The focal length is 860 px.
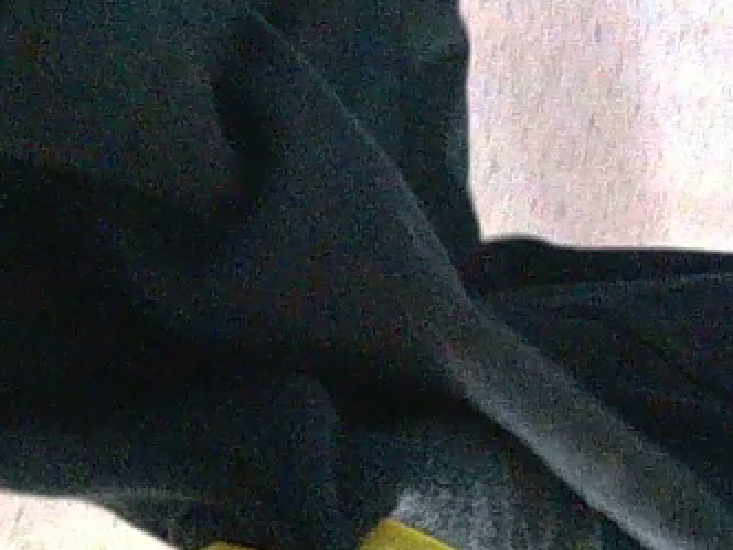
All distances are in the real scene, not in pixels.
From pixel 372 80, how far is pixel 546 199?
0.337 ft

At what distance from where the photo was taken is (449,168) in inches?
11.52

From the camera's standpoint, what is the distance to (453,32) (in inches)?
11.72

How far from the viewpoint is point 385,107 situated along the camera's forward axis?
27.5 cm

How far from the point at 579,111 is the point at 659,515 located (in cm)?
24.5

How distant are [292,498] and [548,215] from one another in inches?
10.59

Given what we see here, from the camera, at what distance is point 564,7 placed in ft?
1.12

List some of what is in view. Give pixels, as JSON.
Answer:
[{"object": "inside-out t-shirt", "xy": [171, 166]}]

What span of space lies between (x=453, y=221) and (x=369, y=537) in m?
0.22

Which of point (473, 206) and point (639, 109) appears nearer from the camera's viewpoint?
point (473, 206)

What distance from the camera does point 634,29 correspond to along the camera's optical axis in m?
0.38

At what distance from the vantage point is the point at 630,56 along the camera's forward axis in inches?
14.73

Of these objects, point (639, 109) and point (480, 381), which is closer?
point (480, 381)

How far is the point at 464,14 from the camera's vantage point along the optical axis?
306 mm

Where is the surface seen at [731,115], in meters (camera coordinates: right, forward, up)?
(0.182, 0.434, 0.080)

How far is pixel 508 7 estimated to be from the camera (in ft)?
1.05

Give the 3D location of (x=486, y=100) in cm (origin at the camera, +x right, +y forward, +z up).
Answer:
(4.4, 31.5, 6.4)
